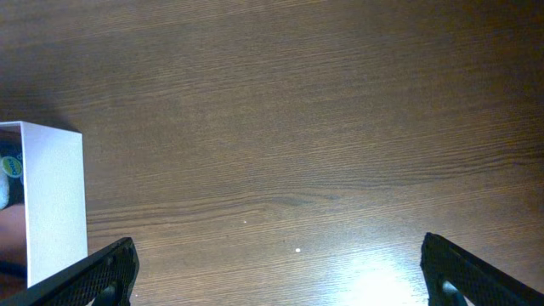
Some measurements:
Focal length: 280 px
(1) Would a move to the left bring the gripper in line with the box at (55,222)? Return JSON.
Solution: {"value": true}
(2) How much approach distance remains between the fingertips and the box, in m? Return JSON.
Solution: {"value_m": 0.172}
